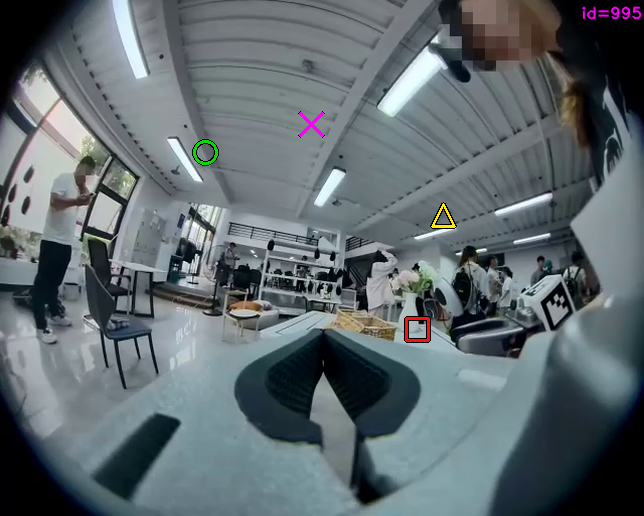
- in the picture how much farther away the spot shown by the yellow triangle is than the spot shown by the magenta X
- 1.51 m
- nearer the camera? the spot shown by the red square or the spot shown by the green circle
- the spot shown by the red square
